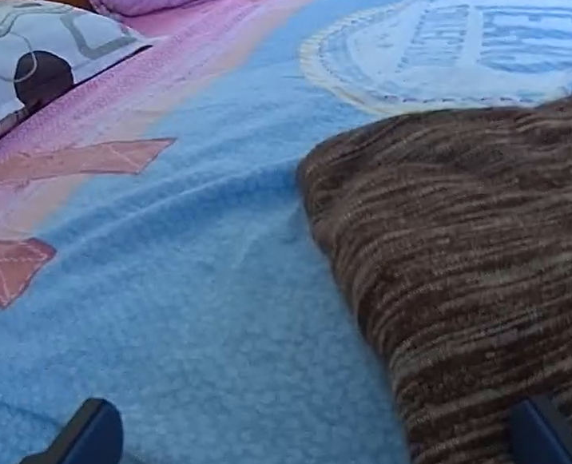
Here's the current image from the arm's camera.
The depth of the bed near (197,281) is 20 centimetres.
The depth of the point at (397,156) is 18 centimetres.
The depth of the point at (22,279) is 23 centimetres.
The depth of the point at (489,5) is 42 centimetres.
